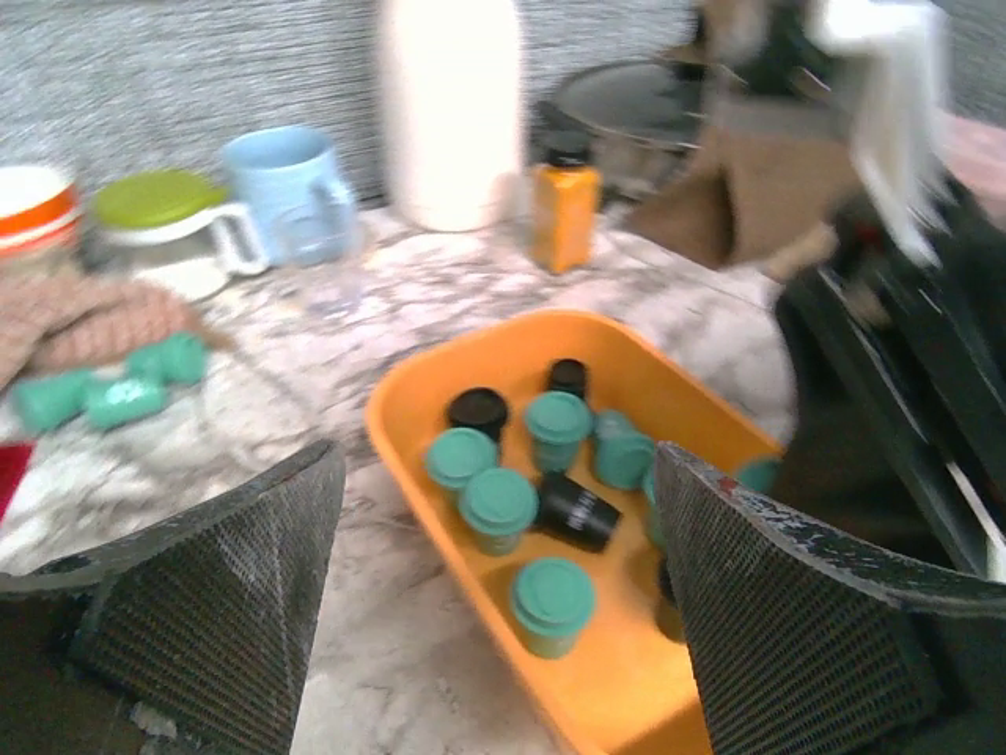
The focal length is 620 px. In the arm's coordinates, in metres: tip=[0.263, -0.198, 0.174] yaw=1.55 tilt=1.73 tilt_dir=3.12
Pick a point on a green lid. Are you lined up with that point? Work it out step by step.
Green lid: pixel (554, 598)
Spot straight below the gripper: (489, 723)
Gap right in the picture ≈ 0.027 m
Gap up in the picture ≈ 0.034 m
Picture right, in the arm's axes = (cos(yaw), sin(yaw)) = (cos(1.55), sin(1.55)) = (0.021, 1.000)
Picture up, in the arm's axes = (-sin(yaw), cos(yaw)) = (-1.000, 0.021)
Move = gap right × picture right + gap up × picture up = 0.027 × (0.021, 1.000) + 0.034 × (-1.000, 0.021) = (-0.033, 0.028) m
Target = tip + move = (0.263, -0.198) + (-0.033, 0.028) = (0.230, -0.170) m
Length of the move = √((-0.033)² + 0.028²) = 0.043 m
Lined up (within 0.02 m)? 0.043 ≥ 0.02, so no
